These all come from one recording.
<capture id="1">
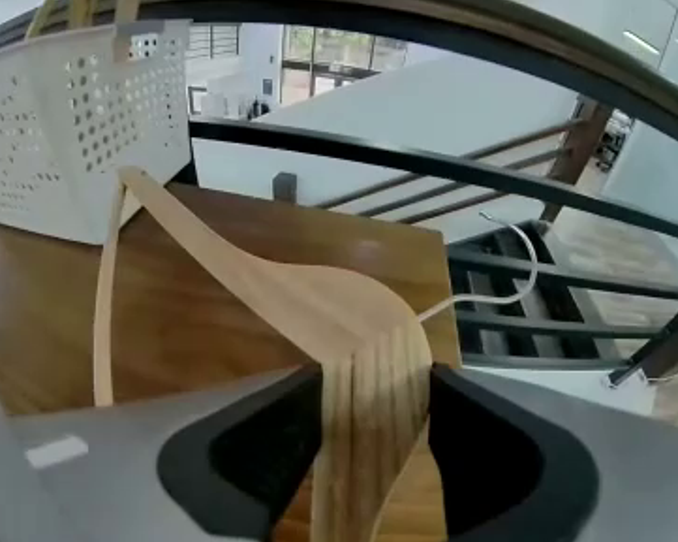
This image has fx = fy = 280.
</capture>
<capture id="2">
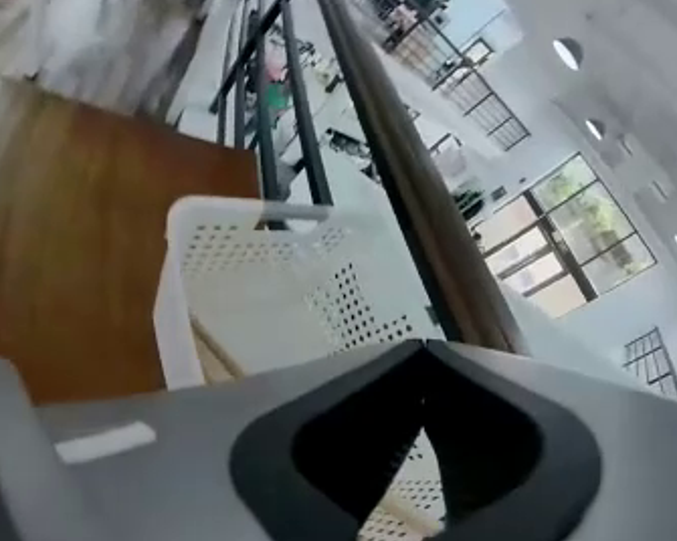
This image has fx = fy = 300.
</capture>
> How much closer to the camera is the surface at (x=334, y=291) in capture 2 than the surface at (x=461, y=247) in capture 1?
155.4cm
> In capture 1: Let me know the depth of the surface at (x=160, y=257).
29.3cm
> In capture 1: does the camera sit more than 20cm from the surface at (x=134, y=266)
yes
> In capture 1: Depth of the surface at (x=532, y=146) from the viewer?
150.1cm
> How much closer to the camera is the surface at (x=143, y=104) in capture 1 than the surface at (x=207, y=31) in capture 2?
129.4cm
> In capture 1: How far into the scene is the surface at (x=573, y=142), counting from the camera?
136.1cm
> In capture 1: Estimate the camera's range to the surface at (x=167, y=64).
29.8cm
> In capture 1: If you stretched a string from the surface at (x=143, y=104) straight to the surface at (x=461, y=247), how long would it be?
209.5cm
